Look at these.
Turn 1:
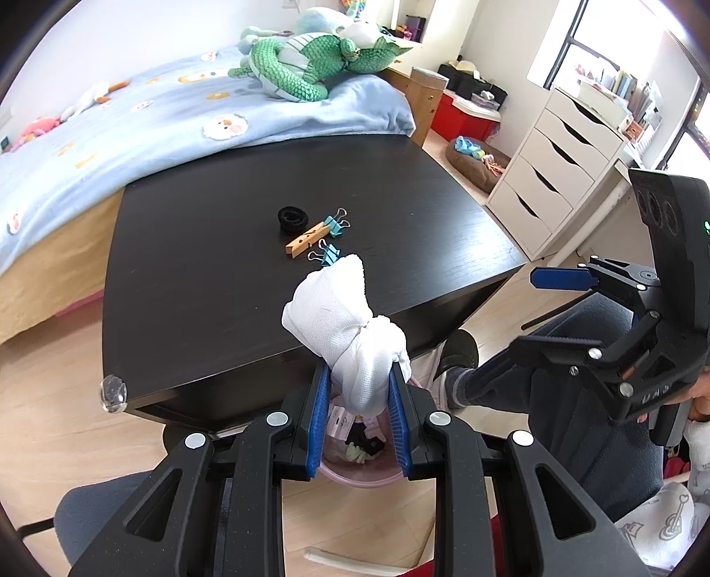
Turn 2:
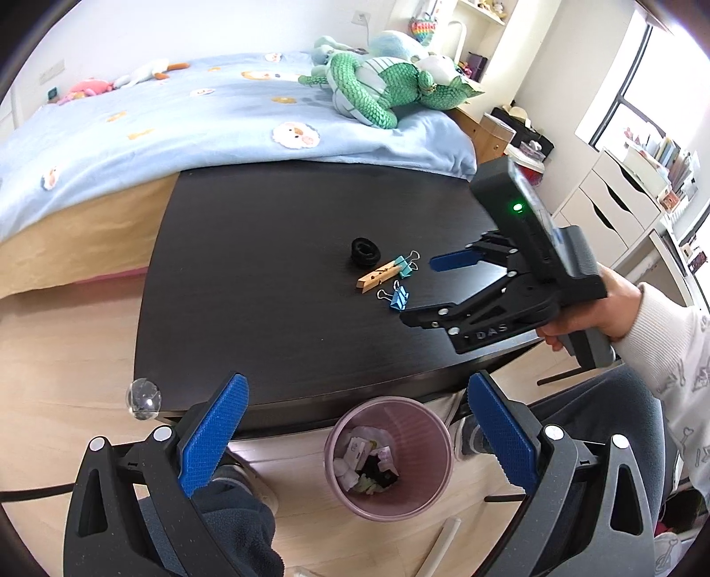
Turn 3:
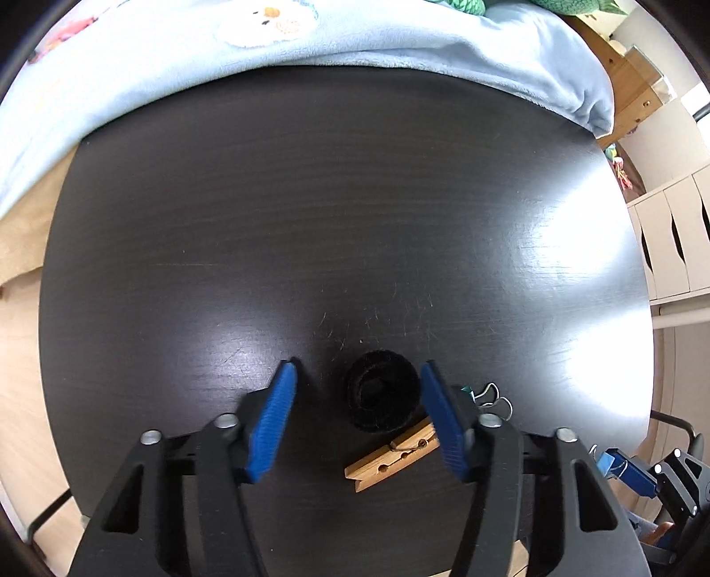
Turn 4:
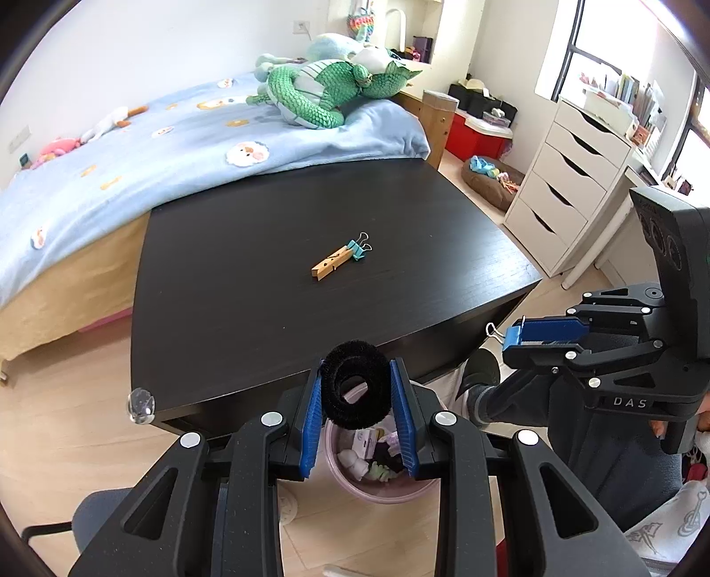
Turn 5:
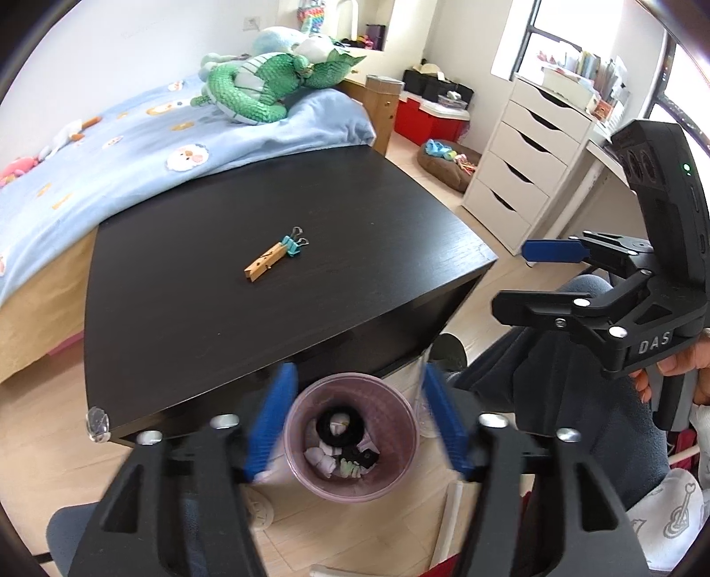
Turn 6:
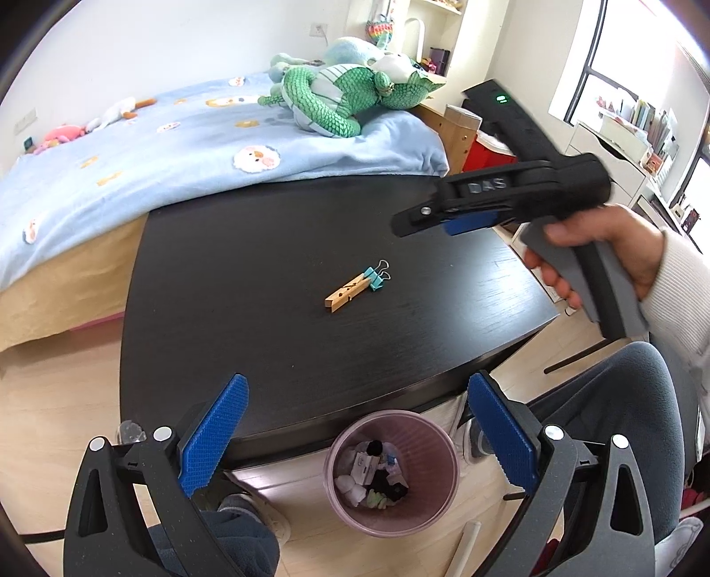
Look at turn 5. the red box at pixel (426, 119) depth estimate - 1.327 metres
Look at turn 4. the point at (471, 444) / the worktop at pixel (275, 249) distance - 0.332 metres
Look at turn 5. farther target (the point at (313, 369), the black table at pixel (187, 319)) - The point at (313, 369)
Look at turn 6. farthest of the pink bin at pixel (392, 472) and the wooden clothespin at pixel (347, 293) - The pink bin
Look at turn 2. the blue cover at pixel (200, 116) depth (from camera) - 0.418 metres
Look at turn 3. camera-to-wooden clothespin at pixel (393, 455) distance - 0.111 metres
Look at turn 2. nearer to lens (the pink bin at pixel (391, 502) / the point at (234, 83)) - The pink bin at pixel (391, 502)
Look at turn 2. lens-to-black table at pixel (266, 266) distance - 0.290 metres
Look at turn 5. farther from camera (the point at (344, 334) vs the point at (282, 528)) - The point at (282, 528)
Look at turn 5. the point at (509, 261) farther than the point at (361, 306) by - 0.707 metres
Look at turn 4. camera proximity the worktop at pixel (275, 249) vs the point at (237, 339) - The point at (237, 339)
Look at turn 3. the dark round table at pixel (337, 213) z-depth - 0.137 metres
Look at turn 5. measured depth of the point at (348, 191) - 0.422 metres
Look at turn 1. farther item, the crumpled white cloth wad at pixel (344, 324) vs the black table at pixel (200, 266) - The black table
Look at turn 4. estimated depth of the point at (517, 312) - 0.831 metres
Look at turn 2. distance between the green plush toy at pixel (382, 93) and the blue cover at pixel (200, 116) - 0.397 metres
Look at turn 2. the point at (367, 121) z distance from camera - 0.461 metres
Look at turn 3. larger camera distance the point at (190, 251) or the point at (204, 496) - The point at (190, 251)
